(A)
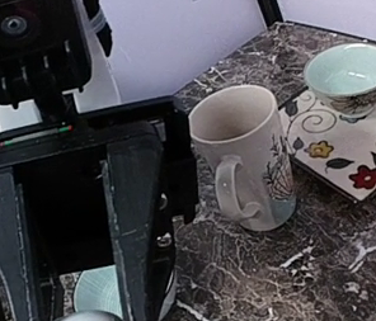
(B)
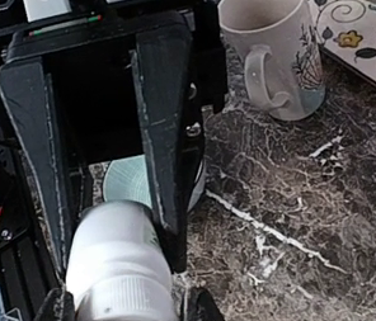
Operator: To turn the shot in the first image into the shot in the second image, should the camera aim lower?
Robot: yes
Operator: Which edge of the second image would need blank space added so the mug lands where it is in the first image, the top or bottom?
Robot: top
